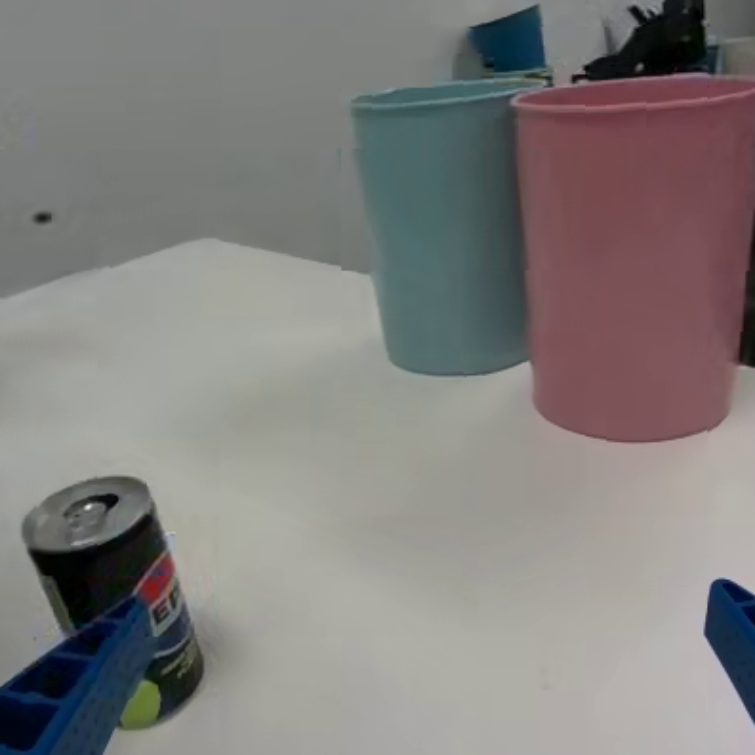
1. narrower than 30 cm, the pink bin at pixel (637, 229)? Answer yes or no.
Yes.
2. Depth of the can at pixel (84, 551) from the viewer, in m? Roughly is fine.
Around 0.29 m.
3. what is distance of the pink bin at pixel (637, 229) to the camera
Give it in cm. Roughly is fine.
Around 45 cm.
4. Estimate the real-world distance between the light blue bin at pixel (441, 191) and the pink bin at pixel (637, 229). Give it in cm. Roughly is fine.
Around 18 cm.
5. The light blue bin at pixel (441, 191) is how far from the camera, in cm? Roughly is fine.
Around 57 cm.
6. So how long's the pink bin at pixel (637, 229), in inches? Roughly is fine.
Around 10 in.
